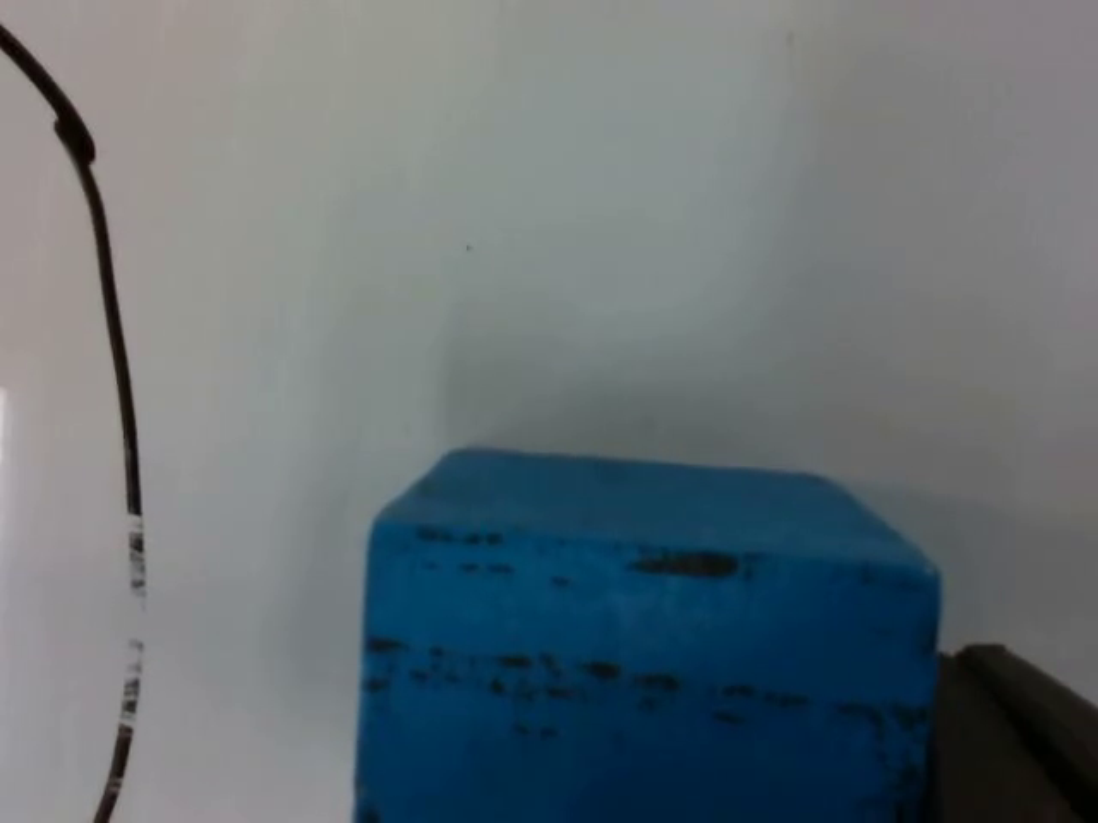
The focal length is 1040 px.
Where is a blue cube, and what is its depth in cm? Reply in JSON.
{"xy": [644, 640], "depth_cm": 9.5}
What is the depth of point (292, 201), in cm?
14.5
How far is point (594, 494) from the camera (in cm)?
11.7
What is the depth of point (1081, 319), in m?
0.138
